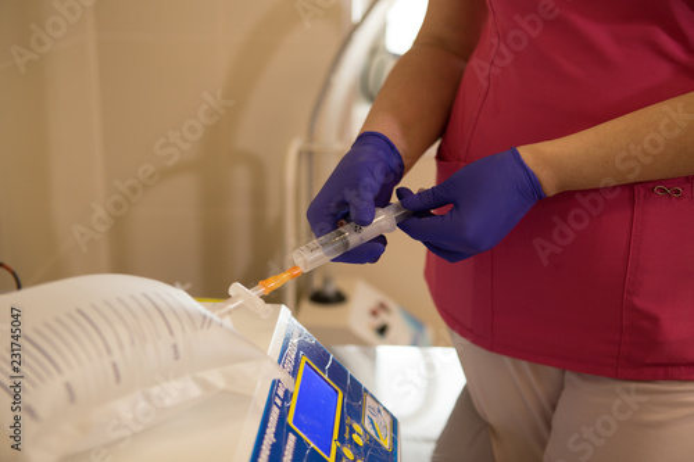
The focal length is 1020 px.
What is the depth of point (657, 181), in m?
0.882
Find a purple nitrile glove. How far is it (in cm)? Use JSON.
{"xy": [472, 206], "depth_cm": 91.4}
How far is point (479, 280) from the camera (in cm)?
98.6
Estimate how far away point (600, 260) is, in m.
0.906
